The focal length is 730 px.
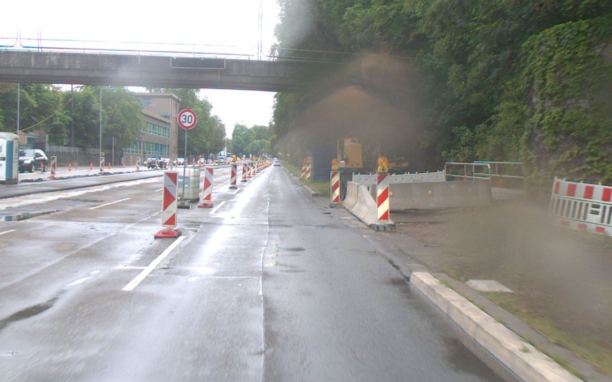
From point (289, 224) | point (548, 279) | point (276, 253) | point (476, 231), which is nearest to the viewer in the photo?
point (548, 279)

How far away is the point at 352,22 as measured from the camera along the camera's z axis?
137ft

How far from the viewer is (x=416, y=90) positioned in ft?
106

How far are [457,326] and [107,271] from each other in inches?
192

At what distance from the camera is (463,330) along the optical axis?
22.8ft

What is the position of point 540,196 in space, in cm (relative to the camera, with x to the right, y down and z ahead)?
(520, 11, 1628)

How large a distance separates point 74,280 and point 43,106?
2834 inches

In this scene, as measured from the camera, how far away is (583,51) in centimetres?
1477

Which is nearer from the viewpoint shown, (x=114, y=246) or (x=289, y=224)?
(x=114, y=246)

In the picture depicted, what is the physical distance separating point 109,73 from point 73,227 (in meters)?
18.7

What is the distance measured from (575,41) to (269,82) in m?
20.0

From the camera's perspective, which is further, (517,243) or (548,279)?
(517,243)

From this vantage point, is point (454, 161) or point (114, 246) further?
point (454, 161)

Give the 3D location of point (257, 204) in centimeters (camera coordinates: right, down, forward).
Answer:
(-167, 42, 2494)

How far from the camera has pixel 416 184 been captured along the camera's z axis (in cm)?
2179

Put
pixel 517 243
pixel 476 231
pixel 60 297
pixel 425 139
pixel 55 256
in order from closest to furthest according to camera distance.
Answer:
pixel 60 297 < pixel 55 256 < pixel 517 243 < pixel 476 231 < pixel 425 139

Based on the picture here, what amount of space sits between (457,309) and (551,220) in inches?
350

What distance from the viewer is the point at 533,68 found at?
1658 centimetres

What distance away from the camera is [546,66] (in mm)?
15751

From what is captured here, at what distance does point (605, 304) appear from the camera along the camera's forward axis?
304 inches

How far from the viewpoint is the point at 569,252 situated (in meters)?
12.9

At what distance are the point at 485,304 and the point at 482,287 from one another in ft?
4.32

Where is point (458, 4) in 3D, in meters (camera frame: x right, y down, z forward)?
(3.52, -4.09, 16.69)
